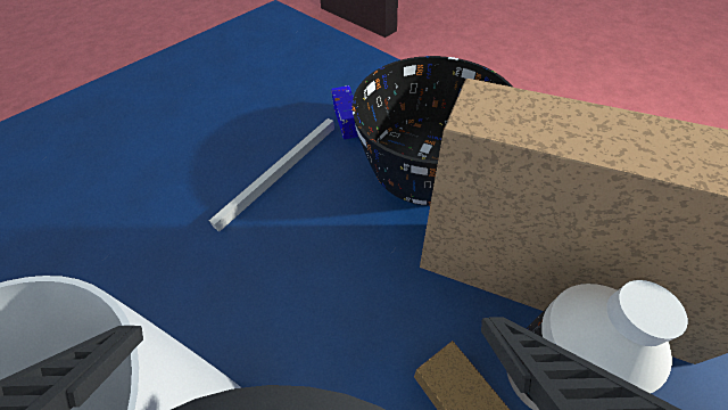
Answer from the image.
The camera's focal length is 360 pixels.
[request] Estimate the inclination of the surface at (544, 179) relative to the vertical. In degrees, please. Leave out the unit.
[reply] 0
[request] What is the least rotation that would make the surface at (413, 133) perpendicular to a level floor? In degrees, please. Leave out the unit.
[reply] 90
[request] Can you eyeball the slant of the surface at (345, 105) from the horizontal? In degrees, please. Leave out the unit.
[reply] 1
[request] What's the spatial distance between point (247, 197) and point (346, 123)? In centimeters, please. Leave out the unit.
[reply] 15
